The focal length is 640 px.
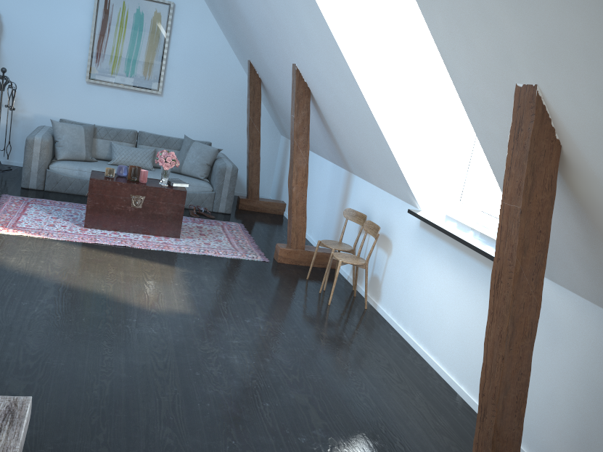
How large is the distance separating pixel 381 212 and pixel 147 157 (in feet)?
11.6

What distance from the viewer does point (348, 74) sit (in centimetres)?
454

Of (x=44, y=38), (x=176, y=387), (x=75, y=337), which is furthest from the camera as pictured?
(x=44, y=38)

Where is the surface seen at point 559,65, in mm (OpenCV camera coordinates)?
(898, -558, 2257)

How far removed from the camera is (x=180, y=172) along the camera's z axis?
7.95 m

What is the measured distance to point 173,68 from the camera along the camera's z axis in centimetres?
850

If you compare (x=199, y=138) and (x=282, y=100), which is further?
(x=199, y=138)

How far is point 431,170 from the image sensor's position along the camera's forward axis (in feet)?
15.7

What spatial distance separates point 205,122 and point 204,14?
140cm

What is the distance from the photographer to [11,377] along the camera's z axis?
3.25 m

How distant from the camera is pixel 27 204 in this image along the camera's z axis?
21.5 feet

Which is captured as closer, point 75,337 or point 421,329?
point 75,337

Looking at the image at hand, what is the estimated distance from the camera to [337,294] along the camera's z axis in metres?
5.60

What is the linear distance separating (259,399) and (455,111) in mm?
2544

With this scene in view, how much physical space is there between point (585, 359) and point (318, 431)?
1.36 metres

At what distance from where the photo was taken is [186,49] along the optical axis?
848 cm

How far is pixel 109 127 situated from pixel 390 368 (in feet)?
17.0

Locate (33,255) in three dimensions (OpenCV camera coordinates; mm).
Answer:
(-2139, 237, 5083)

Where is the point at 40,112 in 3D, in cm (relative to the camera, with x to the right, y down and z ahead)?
(-336, -146, 820)

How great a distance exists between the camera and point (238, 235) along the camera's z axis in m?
6.94

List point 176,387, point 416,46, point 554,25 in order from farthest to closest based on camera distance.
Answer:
point 416,46, point 176,387, point 554,25

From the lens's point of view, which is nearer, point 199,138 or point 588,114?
point 588,114

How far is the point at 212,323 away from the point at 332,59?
2078 mm
